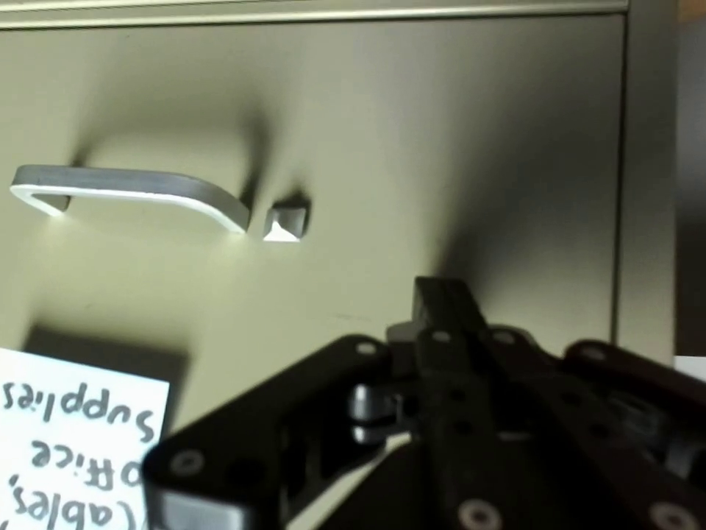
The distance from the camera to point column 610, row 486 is 7.6 cm.
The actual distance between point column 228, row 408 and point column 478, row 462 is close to 4.6 cm.
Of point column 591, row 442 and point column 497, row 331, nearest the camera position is point column 591, row 442.
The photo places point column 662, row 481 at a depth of 7.6 cm.
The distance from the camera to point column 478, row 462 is 7.9 cm.
